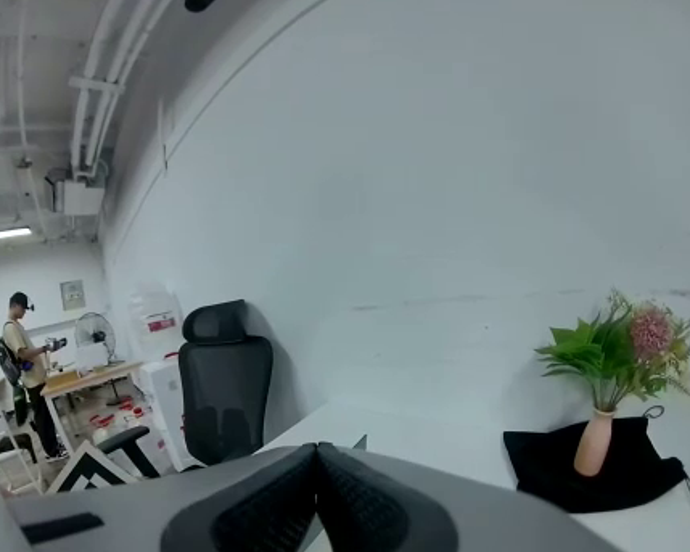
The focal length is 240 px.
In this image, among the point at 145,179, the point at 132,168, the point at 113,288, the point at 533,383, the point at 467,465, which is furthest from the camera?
the point at 113,288

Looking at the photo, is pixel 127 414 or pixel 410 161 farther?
pixel 127 414

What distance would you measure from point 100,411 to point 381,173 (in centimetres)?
417.3

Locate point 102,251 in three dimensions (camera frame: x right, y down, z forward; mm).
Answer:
(-4298, -664, 3197)

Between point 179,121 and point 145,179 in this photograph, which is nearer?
point 179,121

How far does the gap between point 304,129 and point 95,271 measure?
4994 mm

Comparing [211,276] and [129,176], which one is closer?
[211,276]

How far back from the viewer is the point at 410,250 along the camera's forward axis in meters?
0.562

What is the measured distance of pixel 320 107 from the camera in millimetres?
675

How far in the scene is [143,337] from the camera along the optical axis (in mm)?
1129

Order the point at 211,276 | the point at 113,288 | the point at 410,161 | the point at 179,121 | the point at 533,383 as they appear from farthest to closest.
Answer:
the point at 113,288
the point at 179,121
the point at 211,276
the point at 410,161
the point at 533,383

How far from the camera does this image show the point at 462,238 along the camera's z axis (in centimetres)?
50.2

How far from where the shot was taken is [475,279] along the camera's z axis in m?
0.488

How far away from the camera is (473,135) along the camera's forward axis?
0.476 metres

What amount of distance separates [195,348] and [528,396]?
3.759 feet

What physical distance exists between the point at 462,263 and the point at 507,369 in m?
0.245

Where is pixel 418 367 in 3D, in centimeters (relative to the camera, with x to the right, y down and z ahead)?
(18.4, 21.7, 55.2)

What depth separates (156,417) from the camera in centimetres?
108.5

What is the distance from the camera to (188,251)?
3.815ft

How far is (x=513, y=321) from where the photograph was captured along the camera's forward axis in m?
0.444

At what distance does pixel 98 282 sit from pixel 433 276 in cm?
531.3

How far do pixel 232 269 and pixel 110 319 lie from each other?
449.5 cm

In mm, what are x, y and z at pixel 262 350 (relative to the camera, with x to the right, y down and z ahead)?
(-285, 253, 781)
